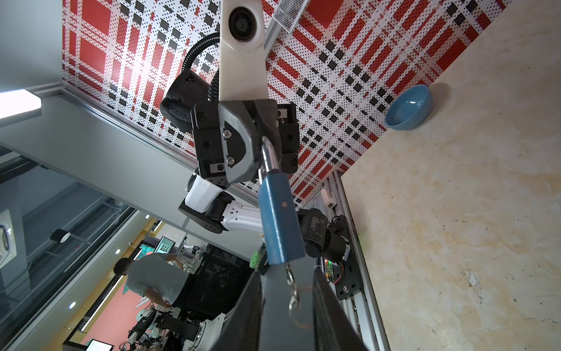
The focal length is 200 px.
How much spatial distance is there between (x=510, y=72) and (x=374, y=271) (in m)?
0.428

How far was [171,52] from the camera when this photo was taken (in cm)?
57.9

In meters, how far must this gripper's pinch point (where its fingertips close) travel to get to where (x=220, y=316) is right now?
1.080

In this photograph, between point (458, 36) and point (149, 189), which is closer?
point (458, 36)

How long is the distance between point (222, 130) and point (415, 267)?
1.233 ft

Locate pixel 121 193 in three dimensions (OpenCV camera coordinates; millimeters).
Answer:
(-735, 92, 886)

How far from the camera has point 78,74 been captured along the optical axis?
630 mm

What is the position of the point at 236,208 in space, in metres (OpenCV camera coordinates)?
(-0.120, 0.087, 0.496)

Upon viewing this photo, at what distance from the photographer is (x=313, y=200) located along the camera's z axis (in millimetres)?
778

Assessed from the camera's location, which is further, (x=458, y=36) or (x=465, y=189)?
(x=458, y=36)

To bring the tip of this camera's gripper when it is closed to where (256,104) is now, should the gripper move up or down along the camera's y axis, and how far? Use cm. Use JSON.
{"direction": "up", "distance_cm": 10.2}

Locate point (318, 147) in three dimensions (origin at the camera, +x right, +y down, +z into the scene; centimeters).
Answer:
(12.4, -8.1, 70.7)

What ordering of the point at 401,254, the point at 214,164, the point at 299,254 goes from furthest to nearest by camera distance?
the point at 401,254 → the point at 214,164 → the point at 299,254

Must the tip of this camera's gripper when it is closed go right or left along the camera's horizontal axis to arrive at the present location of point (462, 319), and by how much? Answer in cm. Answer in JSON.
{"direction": "right", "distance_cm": 23.4}

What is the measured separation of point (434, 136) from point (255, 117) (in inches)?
17.44

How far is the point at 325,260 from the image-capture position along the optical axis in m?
0.521

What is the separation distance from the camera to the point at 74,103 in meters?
0.670

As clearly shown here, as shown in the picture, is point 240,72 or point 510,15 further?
point 510,15

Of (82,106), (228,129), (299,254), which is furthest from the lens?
(82,106)

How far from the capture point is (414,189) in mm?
413

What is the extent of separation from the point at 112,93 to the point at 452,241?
0.970 m

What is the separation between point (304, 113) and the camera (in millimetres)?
649

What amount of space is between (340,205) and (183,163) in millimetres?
595

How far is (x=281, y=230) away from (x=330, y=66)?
0.594m

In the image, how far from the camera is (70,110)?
0.696m

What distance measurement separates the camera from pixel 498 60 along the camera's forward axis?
389 mm

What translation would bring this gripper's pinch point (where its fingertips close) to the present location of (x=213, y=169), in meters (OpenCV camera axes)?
(-0.068, -0.053, 0.097)
